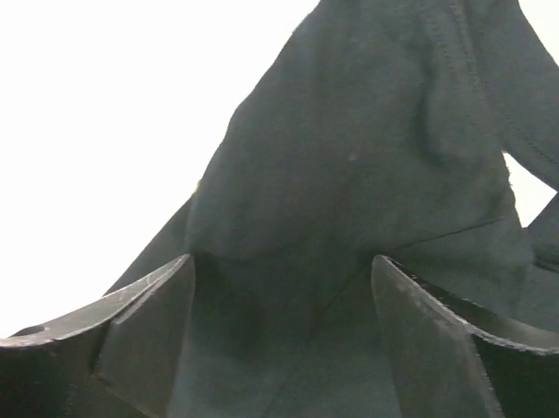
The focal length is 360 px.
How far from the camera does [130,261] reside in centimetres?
17.3

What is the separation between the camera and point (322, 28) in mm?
138

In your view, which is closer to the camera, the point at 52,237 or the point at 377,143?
the point at 377,143

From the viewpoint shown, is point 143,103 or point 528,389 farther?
point 143,103

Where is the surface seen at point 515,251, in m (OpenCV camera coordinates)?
(0.096, 0.017, 0.145)

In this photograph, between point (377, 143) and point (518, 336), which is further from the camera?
point (377, 143)

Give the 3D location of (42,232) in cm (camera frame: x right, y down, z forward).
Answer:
(-11.5, 1.1, 17.7)

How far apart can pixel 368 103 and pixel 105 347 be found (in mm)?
118

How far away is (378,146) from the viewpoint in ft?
0.468

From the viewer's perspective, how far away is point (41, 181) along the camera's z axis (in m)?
0.172

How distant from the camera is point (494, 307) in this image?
0.149m

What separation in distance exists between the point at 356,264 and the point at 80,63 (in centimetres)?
14.7

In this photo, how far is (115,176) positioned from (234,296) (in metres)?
0.076

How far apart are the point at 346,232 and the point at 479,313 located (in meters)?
0.068

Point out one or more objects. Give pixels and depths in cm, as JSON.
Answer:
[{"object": "black cloth", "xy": [352, 175], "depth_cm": 14.5}]

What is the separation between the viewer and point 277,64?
5.63 inches

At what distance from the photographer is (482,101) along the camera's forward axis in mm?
133

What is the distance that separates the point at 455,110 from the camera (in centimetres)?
13.5
